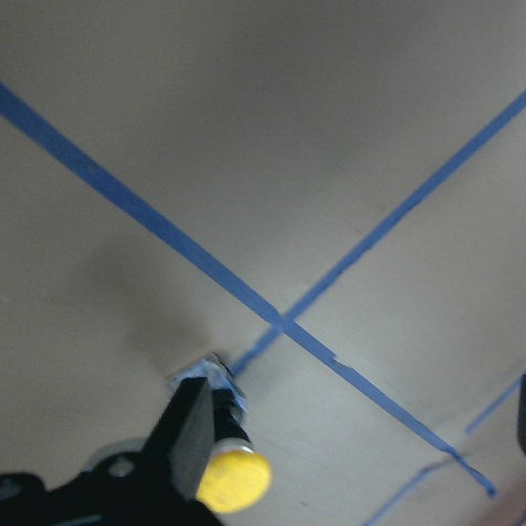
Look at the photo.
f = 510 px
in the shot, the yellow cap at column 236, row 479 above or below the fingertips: Below.
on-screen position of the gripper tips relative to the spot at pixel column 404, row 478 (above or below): Above.
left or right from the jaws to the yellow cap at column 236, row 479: Left.
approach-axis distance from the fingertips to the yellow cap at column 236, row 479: 7 centimetres.
